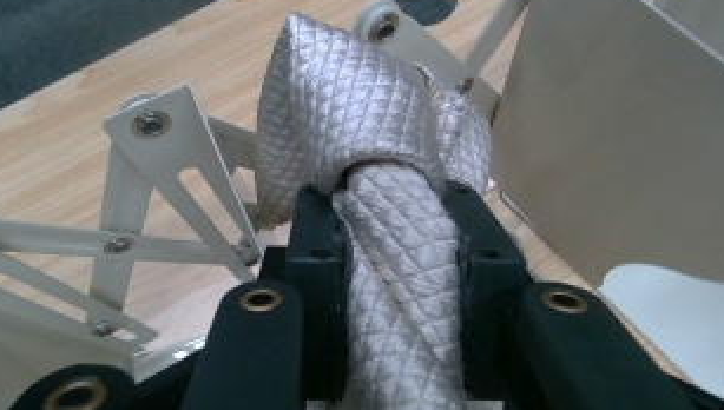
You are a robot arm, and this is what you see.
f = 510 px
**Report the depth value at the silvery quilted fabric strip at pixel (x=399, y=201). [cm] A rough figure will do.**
Around 9 cm.

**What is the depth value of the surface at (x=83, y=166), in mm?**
Depth: 298 mm.

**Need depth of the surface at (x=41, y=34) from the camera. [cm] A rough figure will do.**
I'd say 124 cm.

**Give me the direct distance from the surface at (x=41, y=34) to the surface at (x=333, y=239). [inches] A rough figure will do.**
Around 58 in.

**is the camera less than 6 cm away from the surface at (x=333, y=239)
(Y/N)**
N.

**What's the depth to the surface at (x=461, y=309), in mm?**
It's roughly 81 mm from the lens.

